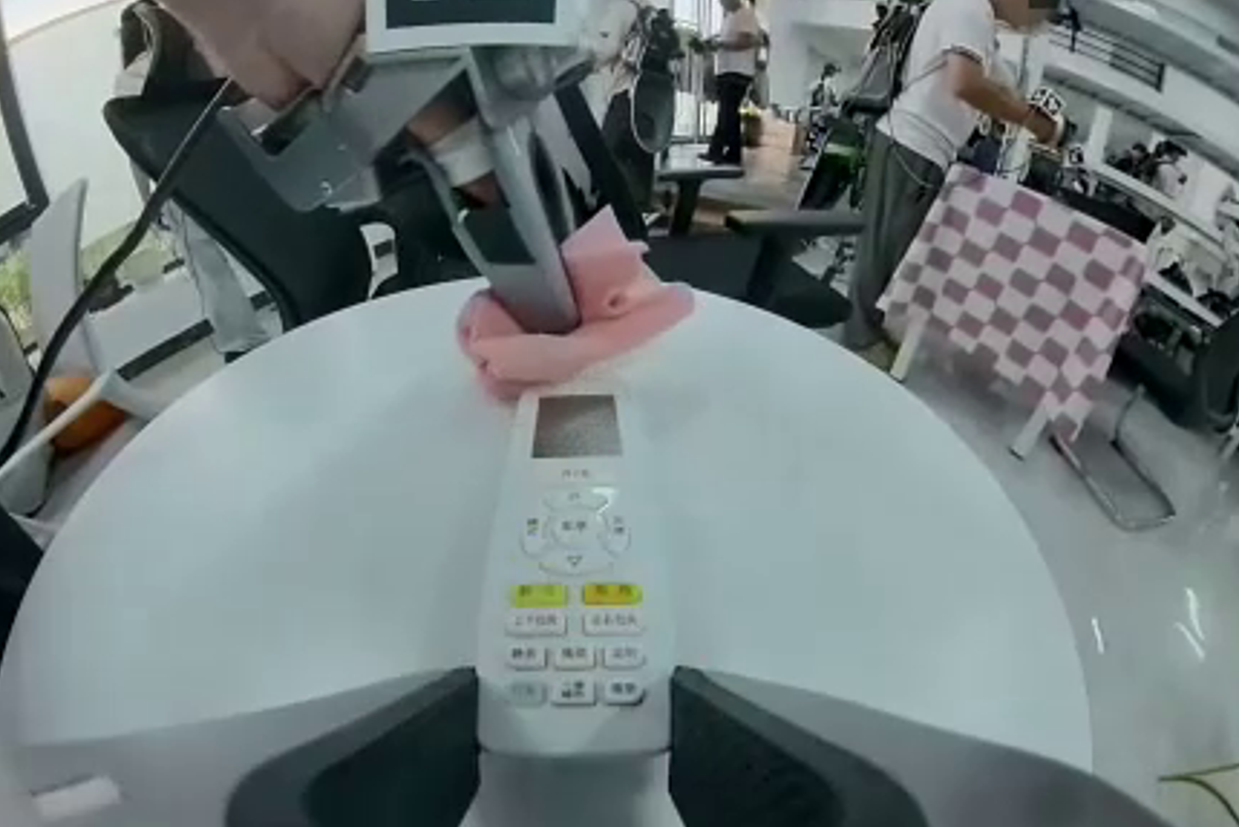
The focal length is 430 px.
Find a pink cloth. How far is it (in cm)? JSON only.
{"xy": [626, 309], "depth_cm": 19.7}
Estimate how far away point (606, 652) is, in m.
0.103
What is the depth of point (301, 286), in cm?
45.2
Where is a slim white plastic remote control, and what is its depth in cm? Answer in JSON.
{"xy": [574, 632], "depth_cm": 10.6}
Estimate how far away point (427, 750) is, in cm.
7.5
